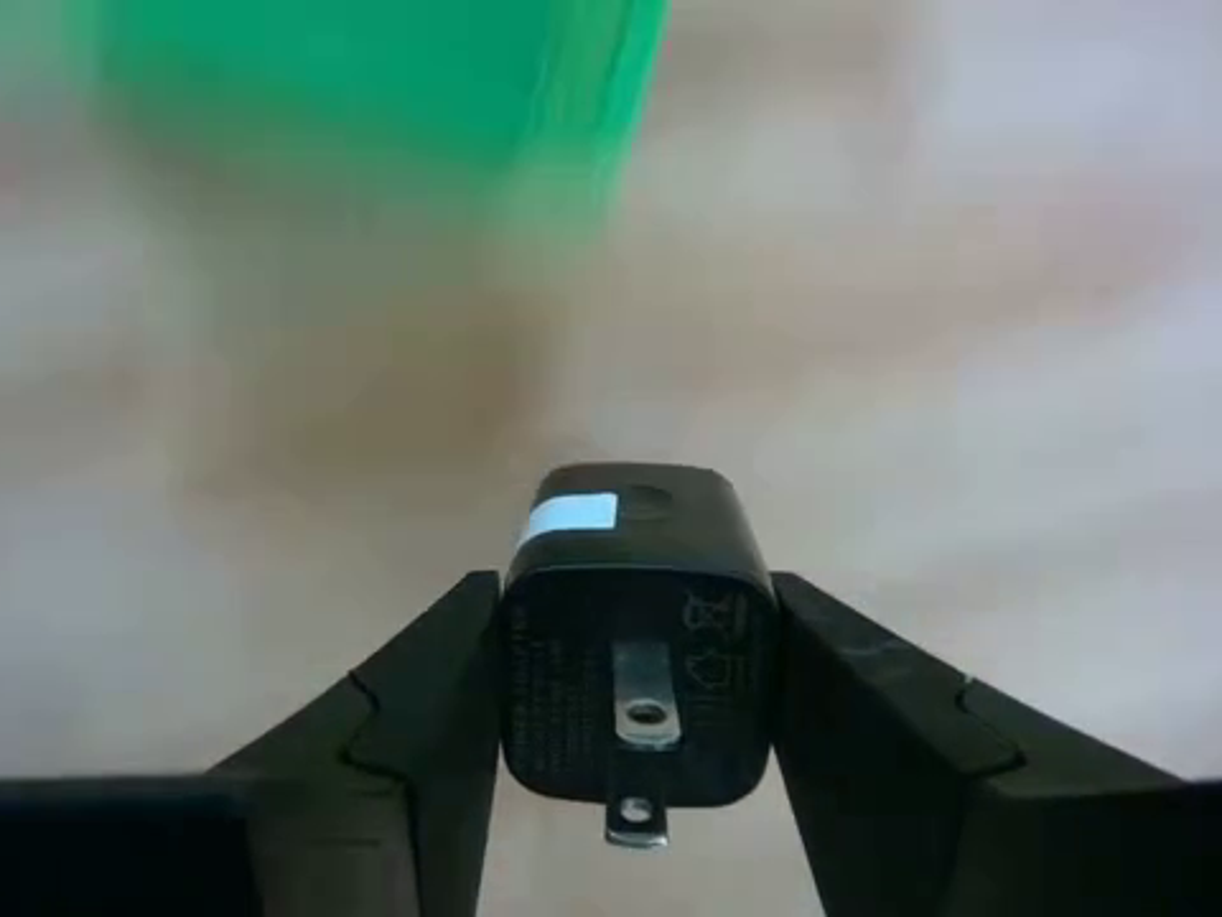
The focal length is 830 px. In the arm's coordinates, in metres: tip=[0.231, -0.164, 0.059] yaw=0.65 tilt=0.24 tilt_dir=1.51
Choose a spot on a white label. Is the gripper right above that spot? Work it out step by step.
White label: pixel (576, 510)
Going straight down, the gripper lands at: (634, 607)
Gap right in the image ~ -0.008 m
Gap up in the image ~ 0.014 m
Image right, in the arm's axes = (cos(yaw), sin(yaw)) = (cos(0.65), sin(0.65)) = (0.796, 0.605)
Image up, in the arm's axes = (-sin(yaw), cos(yaw)) = (-0.605, 0.796)
Move = gap right * image right + gap up * image up = -0.008 * (0.796, 0.605) + 0.014 * (-0.605, 0.796) = (-0.015, 0.006) m
Target = tip + move = (0.231, -0.164) + (-0.015, 0.006) = (0.216, -0.158) m
Length of the move = sqrt((-0.015)**2 + 0.006**2) = 0.016 m
Lined up (within 0.02 m)? 0.016 < 0.02, so yes
